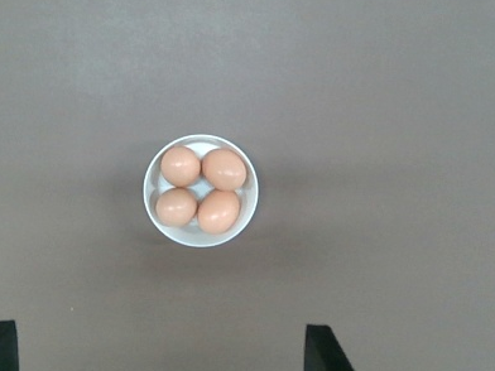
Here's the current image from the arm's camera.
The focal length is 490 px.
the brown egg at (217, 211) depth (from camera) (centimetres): 51.0
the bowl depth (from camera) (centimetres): 52.1
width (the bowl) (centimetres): 12.1
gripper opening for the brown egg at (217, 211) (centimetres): 4.1
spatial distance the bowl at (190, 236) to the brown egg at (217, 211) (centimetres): 4.2
